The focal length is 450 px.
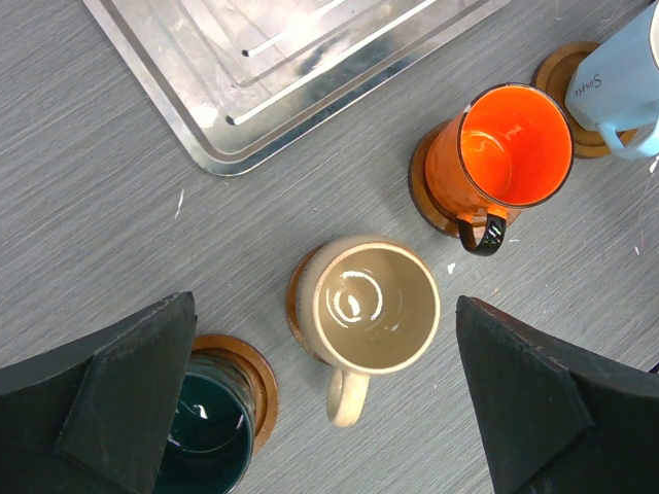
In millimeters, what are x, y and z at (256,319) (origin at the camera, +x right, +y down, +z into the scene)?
(-61, 61, 376)

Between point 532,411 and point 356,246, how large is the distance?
201mm

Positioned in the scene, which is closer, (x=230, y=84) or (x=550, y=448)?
(x=550, y=448)

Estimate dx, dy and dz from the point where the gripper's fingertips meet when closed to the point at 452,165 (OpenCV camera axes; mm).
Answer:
(90, -78, 170)

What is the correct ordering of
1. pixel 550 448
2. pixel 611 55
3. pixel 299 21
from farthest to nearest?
pixel 299 21 > pixel 611 55 > pixel 550 448

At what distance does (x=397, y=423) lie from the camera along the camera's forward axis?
384 millimetres

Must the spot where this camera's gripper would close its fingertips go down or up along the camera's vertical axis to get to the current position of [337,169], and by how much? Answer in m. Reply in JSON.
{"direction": "up", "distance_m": 0.087}

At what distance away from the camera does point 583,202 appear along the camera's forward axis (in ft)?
1.366

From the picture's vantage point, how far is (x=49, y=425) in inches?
2.87

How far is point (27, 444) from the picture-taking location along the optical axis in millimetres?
67

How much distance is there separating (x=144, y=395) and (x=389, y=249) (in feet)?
0.668

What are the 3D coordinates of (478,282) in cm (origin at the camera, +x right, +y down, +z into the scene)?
(13.4, 3.2, 40.0)

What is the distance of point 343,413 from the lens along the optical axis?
29.6 cm

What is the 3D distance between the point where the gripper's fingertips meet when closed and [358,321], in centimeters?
21.7

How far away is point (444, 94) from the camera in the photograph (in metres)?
0.407

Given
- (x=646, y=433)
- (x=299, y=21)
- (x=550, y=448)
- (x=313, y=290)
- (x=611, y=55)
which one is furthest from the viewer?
(x=299, y=21)

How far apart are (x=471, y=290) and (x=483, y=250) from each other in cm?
8.3

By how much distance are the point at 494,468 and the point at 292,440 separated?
0.289m

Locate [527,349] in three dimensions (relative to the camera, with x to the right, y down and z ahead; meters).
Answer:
(0.043, 0.022, 0.095)

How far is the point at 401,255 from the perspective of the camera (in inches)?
11.69

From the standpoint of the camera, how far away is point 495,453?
113 millimetres

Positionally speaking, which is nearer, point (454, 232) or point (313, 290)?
point (313, 290)

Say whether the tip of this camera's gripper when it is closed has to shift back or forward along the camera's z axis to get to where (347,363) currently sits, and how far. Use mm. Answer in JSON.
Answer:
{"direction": "forward", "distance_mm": 136}

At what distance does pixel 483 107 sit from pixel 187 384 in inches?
12.46

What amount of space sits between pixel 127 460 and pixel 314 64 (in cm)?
36.3

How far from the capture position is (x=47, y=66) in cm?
36.9

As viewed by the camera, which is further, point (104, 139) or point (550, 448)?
point (104, 139)
